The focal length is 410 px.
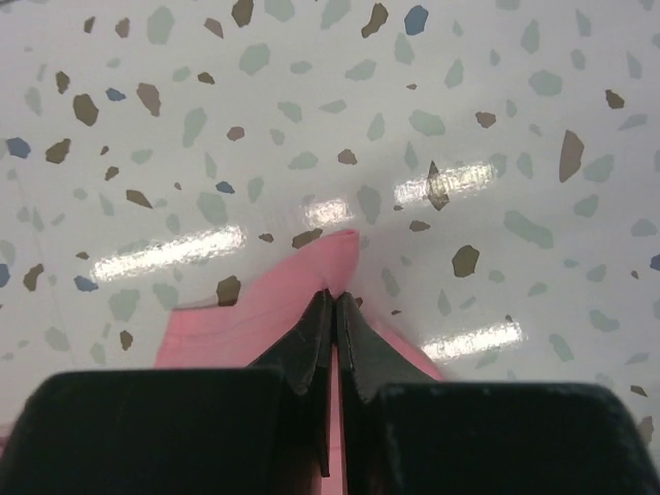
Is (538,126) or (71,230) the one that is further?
(71,230)

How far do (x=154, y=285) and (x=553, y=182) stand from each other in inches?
9.44

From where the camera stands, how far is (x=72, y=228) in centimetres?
24.7

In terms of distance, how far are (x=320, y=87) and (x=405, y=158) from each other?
6.2 cm

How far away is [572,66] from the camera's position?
8.48 inches

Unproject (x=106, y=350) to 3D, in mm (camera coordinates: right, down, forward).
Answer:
(-146, 61, 254)

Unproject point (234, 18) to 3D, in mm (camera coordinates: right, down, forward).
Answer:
(-58, -132, 225)

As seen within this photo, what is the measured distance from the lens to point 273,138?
232 millimetres

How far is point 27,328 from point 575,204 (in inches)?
13.42

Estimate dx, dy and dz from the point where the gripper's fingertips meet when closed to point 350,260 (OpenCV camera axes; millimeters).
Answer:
(8, -14, 85)

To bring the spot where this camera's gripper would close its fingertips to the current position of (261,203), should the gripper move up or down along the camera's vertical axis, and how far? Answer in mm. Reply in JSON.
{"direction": "up", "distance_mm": 47}

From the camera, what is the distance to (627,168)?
0.219 meters

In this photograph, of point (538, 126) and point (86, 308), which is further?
point (86, 308)

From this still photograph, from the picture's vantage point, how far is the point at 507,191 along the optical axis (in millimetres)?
225

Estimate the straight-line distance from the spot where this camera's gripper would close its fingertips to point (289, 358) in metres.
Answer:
0.064

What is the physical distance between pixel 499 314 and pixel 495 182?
0.075 m

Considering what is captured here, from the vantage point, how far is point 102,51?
0.233 m

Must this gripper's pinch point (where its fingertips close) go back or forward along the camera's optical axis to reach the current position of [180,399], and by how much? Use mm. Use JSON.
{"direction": "back", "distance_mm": 117}

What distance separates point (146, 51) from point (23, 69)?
0.077 metres

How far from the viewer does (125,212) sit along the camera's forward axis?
0.243 metres

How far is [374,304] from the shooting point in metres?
0.238

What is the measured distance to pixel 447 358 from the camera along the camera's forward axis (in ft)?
0.781

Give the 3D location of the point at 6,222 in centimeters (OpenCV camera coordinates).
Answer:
(-20.7, -2.0, 25.0)

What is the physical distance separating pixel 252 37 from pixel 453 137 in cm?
12.6
